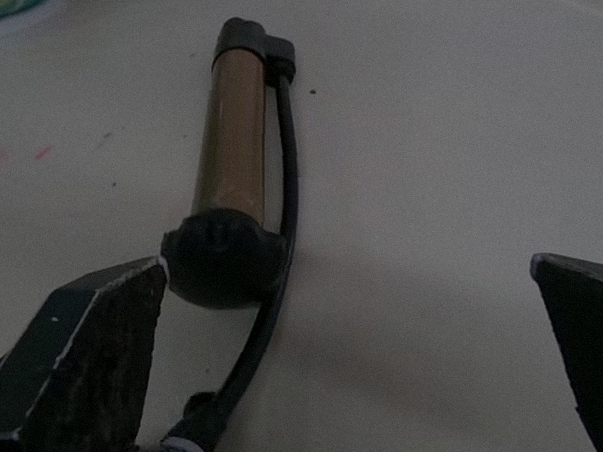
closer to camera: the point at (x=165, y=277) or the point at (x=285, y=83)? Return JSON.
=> {"estimate": "point at (x=165, y=277)"}
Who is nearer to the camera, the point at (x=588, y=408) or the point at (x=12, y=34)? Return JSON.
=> {"estimate": "point at (x=588, y=408)"}
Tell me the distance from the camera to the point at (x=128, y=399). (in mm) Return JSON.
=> {"estimate_mm": 81}
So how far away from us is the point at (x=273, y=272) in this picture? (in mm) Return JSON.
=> {"estimate_mm": 181}
